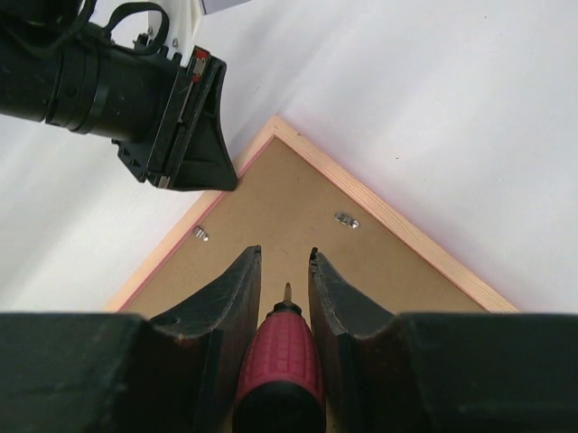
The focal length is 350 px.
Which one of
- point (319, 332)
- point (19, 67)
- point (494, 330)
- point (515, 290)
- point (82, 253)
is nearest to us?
point (494, 330)

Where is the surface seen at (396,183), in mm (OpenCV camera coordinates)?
(91, -28, 303)

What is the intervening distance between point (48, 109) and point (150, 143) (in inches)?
2.31

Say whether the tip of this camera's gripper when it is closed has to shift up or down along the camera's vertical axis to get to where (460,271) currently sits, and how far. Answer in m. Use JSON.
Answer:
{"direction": "down", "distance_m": 0.026}

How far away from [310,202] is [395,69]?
0.472 feet

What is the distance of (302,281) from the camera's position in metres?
0.30

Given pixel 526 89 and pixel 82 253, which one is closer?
pixel 526 89

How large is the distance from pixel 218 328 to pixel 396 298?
0.788 feet

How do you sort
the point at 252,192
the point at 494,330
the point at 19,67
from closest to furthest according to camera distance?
the point at 494,330 → the point at 19,67 → the point at 252,192

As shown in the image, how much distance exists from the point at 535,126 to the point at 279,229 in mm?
227

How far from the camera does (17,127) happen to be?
1.401 ft

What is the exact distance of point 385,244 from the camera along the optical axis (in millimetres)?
292

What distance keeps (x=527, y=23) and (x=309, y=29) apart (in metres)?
0.19

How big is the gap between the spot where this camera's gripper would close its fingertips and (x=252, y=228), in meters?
0.18

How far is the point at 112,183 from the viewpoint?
378mm

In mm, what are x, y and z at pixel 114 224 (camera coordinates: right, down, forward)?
(-185, 9, 368)

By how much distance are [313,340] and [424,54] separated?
0.984 feet

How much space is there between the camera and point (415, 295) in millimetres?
279

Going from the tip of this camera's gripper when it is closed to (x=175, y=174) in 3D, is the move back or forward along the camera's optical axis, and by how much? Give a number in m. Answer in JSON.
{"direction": "forward", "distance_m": 0.102}

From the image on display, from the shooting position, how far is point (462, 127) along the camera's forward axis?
297mm

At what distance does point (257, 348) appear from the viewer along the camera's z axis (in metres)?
0.10

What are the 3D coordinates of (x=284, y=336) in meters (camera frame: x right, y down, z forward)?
(-0.002, 0.034, 0.101)

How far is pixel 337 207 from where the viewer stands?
12.09 inches

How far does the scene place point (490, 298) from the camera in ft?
0.88

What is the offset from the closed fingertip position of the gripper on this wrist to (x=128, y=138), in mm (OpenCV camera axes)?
(-104, -69, 83)

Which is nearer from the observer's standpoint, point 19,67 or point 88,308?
point 19,67

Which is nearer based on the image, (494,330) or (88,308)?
(494,330)
